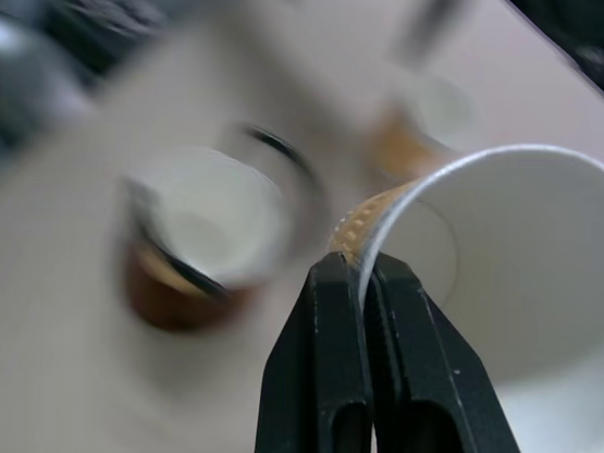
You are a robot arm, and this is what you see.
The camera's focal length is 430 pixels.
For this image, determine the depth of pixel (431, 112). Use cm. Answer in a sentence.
Pixel (431, 112) appears at a camera distance of 34.8 centimetres.

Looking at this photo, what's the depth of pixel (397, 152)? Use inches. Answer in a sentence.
Looking through the camera, pixel (397, 152) is about 14.5 inches away.

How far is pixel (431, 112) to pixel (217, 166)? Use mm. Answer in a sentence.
The segment joining pixel (431, 112) and pixel (217, 166) has a length of 201 millimetres.

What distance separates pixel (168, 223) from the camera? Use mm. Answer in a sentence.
The distance between the lens and pixel (168, 223) is 212 millimetres.

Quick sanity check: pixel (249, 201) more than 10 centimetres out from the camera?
yes

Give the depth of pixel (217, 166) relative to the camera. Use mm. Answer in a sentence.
Looking through the camera, pixel (217, 166) is about 232 millimetres away.

